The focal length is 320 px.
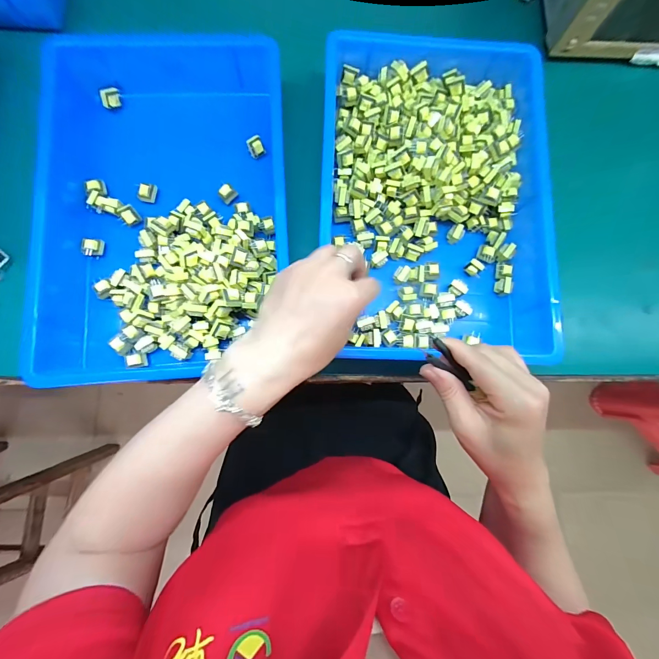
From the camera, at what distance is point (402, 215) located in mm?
376

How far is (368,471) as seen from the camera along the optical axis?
327 millimetres

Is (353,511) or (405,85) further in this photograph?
(405,85)

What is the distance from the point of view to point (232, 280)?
34.0 centimetres

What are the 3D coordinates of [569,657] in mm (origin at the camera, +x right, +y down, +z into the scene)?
(136, 186, 182)

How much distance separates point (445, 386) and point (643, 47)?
53.8 cm

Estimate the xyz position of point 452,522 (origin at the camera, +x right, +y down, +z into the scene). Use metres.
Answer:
(0.087, 0.136, 0.227)

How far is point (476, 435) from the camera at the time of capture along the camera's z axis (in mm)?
239

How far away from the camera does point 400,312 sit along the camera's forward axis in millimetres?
359

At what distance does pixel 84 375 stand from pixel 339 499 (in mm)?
290

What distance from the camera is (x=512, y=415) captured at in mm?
224

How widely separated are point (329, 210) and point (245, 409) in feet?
0.70

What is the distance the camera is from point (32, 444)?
3.308 ft

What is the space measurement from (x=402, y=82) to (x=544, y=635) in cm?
50.8

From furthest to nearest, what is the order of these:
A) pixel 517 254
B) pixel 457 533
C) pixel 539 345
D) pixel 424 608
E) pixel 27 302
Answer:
pixel 517 254 → pixel 539 345 → pixel 27 302 → pixel 457 533 → pixel 424 608

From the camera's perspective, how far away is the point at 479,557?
21.0 cm

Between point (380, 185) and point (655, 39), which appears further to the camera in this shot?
point (655, 39)

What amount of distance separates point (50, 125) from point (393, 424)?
54.4cm

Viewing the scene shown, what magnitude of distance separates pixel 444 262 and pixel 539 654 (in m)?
0.33

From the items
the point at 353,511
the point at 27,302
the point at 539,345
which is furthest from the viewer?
the point at 539,345

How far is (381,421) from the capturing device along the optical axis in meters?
0.50

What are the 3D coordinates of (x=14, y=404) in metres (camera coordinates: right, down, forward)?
(-0.983, 0.232, 1.000)

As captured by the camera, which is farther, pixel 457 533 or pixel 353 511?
pixel 353 511
